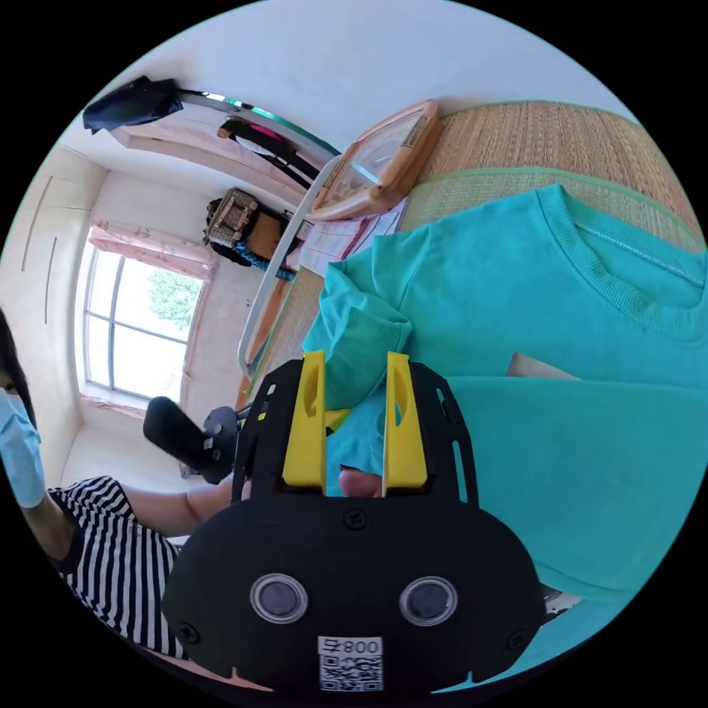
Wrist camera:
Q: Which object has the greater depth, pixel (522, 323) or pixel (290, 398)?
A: pixel (522, 323)
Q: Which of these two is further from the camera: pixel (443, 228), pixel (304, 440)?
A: pixel (443, 228)
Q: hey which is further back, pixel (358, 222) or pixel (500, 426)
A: pixel (358, 222)
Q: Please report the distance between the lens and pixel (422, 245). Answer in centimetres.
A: ~29.7 cm
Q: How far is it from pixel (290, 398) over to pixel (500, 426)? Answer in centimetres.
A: ~19.6 cm
